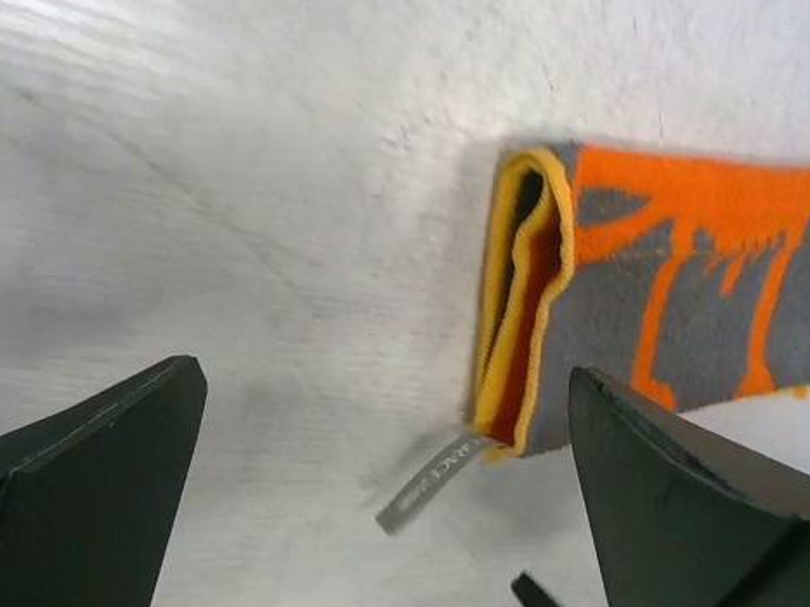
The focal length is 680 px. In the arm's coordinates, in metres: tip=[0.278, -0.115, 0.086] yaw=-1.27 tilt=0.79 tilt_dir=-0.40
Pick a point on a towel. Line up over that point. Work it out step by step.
Towel: pixel (696, 278)
Spot straight below the gripper: (256, 290)
Gap right in the picture ≈ 0.197 m
Gap up in the picture ≈ -0.020 m
Picture right, in the arm's axes = (cos(yaw), sin(yaw)) = (cos(-1.27), sin(-1.27)) = (0.296, -0.955)
Picture up, in the arm's axes = (-sin(yaw), cos(yaw)) = (0.955, 0.296)
Move = gap right · picture right + gap up · picture up = 0.197 · (0.296, -0.955) + (-0.020) · (0.955, 0.296) = (0.039, -0.194) m
Goal = tip + move = (0.278, -0.115) + (0.039, -0.194) = (0.317, -0.309) m
Length of the move = √(0.039² + (-0.194)²) = 0.198 m
Lined up before moving (within 0.02 m)? 0.198 ≥ 0.02, so no
